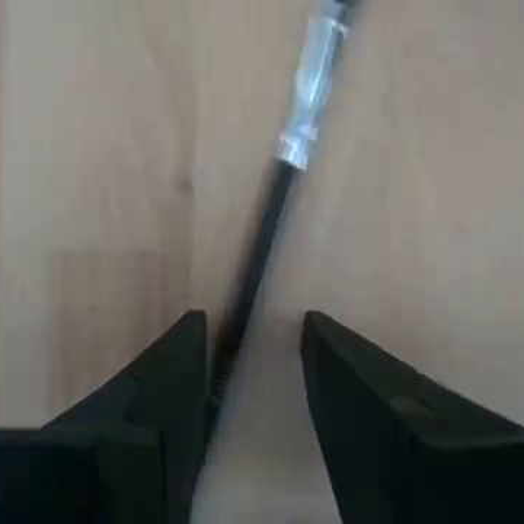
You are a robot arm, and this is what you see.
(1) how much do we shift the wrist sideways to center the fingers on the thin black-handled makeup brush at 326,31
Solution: Right by 1.6 cm
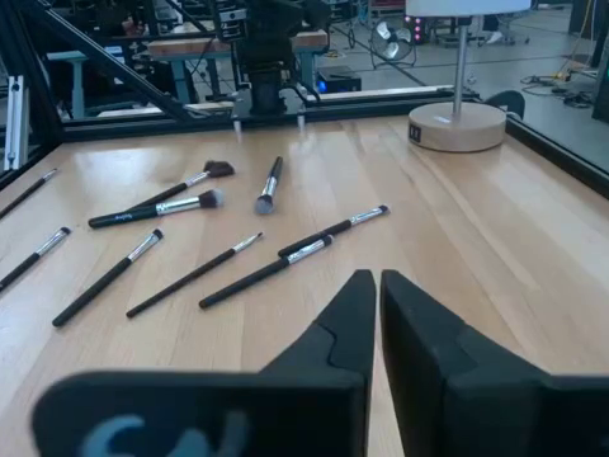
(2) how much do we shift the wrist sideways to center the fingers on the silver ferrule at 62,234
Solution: Left by 29.8 cm
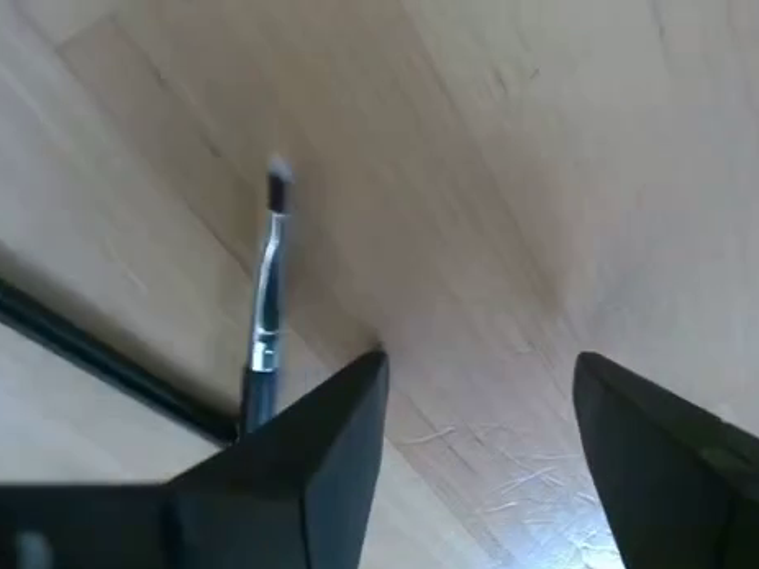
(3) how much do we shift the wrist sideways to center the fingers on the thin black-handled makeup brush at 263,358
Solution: Left by 4.1 cm
